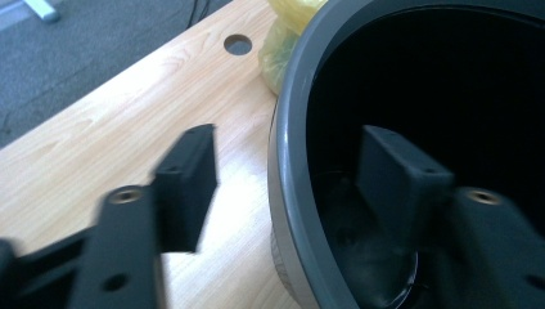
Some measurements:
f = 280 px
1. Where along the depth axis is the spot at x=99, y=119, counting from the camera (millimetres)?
about 396 mm
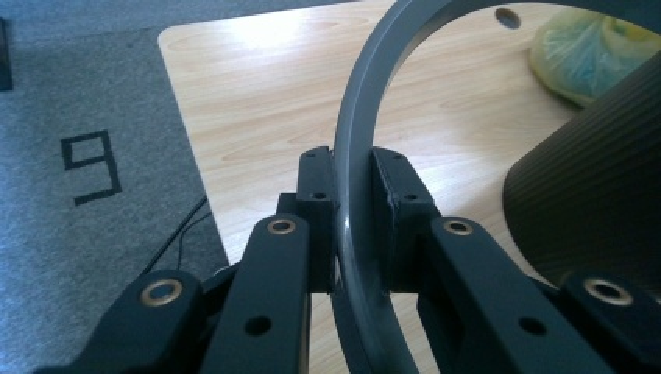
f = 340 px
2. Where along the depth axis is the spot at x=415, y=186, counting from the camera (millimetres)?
about 87 mm
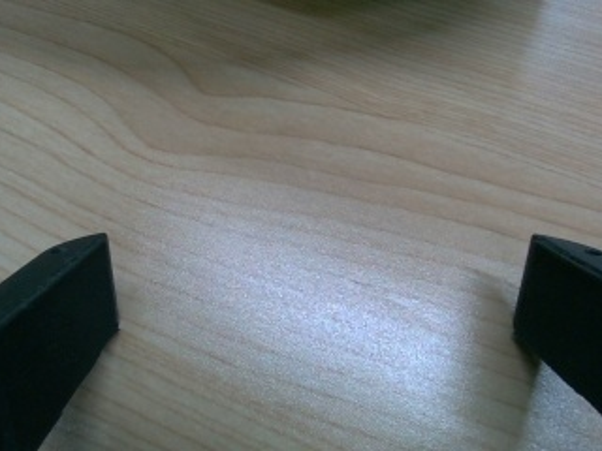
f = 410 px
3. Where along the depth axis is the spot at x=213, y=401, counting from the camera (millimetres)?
about 94 mm
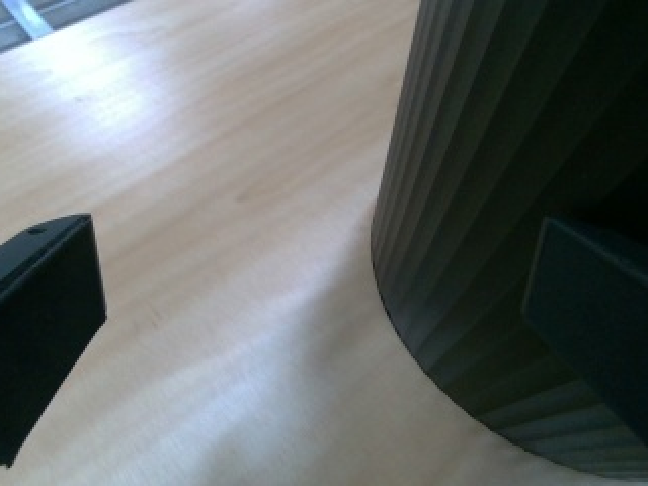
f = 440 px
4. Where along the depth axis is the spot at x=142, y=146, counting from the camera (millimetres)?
about 252 mm
